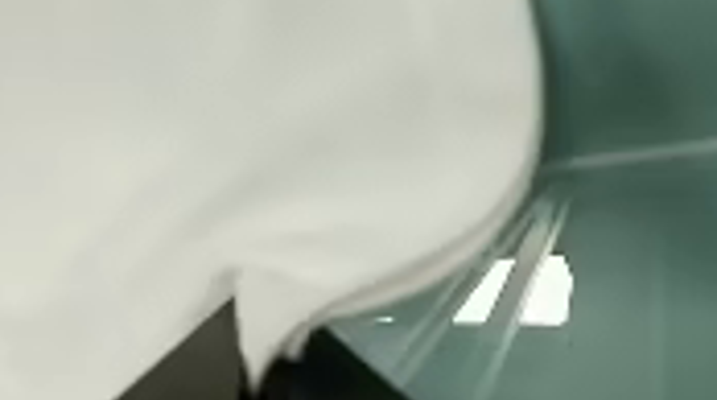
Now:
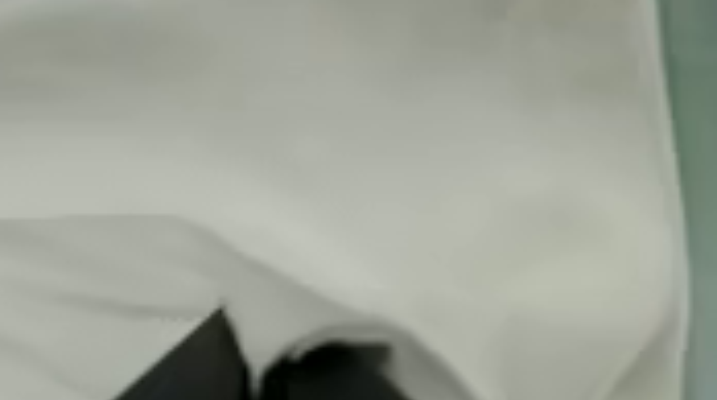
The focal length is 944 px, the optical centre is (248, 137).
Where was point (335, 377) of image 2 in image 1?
on the gripper
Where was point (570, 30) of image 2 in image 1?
out of view
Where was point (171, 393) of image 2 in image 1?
on the gripper
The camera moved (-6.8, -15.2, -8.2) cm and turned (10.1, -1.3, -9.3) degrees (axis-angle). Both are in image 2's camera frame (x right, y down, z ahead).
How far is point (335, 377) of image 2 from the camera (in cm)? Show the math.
Same point in image 1: it moves with the camera, so can't triangulate
Depth ≈ 15.0 cm
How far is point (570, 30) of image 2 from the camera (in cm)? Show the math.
Same point in image 1: out of view, so can't triangulate
Depth ≈ 20.1 cm
